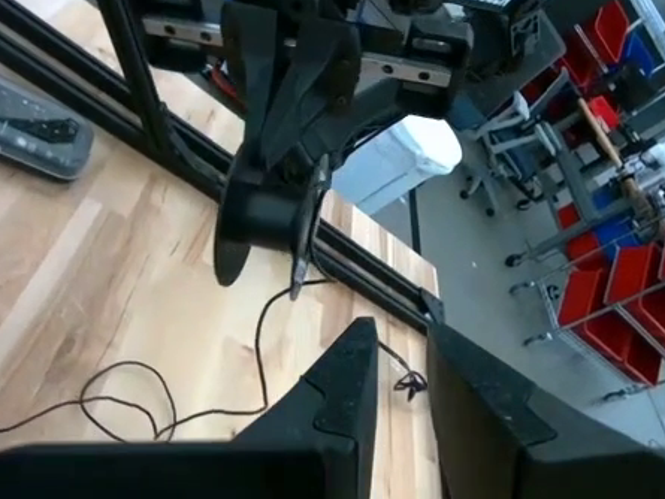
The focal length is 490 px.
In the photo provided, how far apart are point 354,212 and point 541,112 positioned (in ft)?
10.718

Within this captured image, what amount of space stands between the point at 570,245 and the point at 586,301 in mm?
572

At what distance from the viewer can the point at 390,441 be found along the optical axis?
1.981 ft

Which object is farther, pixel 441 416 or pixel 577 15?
pixel 577 15

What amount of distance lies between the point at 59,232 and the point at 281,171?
1.051 ft

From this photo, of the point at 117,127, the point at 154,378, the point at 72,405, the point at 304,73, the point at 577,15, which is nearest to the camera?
the point at 304,73

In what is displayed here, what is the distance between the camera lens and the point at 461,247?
309.1 centimetres

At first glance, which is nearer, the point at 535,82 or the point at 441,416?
the point at 441,416

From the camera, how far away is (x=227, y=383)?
490 millimetres

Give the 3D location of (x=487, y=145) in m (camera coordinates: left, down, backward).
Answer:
(-1.141, -0.761, -3.492)

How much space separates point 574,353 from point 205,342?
370.4cm

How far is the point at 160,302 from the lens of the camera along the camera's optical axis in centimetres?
48.4

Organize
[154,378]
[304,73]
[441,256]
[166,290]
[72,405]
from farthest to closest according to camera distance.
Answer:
1. [441,256]
2. [166,290]
3. [154,378]
4. [72,405]
5. [304,73]

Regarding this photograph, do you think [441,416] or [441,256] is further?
[441,256]

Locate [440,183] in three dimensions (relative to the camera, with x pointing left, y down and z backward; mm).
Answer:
(-765, -470, -3397)

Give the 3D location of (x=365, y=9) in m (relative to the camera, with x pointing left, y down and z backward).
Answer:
(-0.017, -0.122, -0.247)

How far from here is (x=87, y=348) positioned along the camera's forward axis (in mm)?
415

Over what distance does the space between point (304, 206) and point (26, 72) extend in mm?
444

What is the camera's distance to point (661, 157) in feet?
9.519

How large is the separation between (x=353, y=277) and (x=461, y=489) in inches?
24.70

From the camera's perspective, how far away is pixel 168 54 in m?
0.278

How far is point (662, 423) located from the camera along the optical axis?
3.856 m

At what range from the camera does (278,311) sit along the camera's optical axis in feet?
1.929
